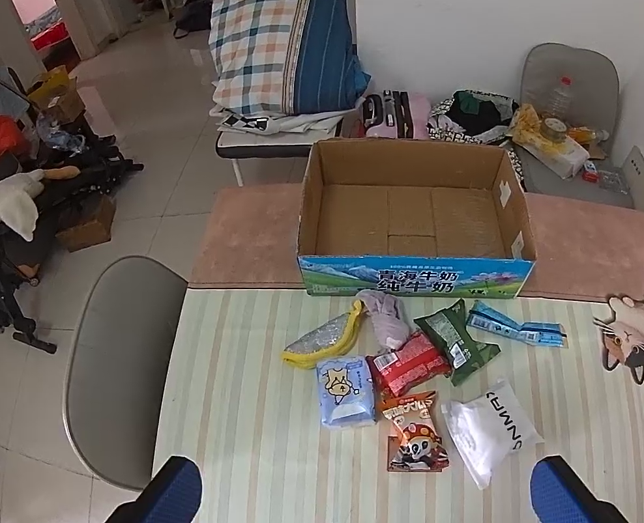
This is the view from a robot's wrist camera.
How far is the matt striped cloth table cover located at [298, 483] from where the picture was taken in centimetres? around 46.6 cm
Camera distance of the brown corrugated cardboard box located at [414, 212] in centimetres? around 69.5 cm
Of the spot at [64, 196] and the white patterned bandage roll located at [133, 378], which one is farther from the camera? not visible
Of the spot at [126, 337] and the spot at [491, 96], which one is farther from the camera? the spot at [491, 96]
